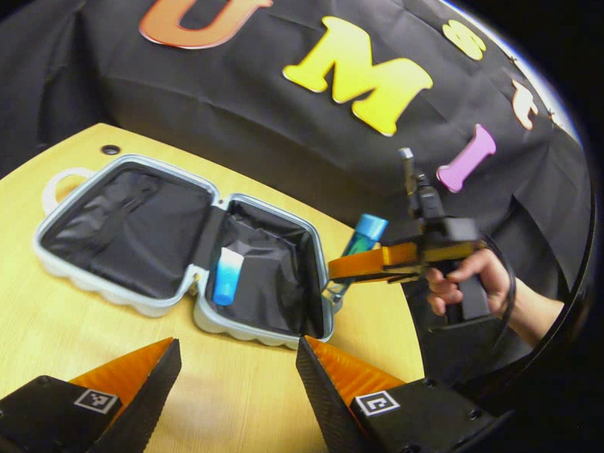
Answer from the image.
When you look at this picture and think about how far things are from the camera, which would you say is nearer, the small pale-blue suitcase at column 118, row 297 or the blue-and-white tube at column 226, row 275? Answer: the small pale-blue suitcase
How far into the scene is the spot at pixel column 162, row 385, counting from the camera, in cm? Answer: 8.2 cm
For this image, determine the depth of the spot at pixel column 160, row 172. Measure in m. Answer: 0.393 m
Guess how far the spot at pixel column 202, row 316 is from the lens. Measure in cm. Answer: 25.1 cm
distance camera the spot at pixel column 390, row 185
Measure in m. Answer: 0.727 m
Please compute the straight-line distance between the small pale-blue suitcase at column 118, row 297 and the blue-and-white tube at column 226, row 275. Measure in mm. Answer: 167 mm
